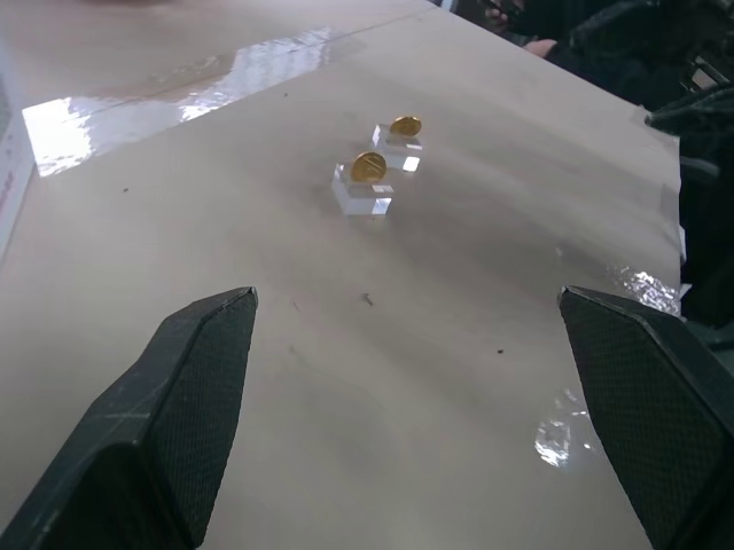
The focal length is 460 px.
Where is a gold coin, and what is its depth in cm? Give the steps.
Location: (371, 166)
Opposite edges: (352, 167), (385, 167)
Span in the image = 385 - 352 = 33 px
Actual span ≈ 2.0 cm
Depth = focal length * actual span / span in the image = 460 * 2.0 / 33 = 27.9 cm
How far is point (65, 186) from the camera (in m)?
0.222
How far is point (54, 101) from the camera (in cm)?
26.6
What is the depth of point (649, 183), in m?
0.435
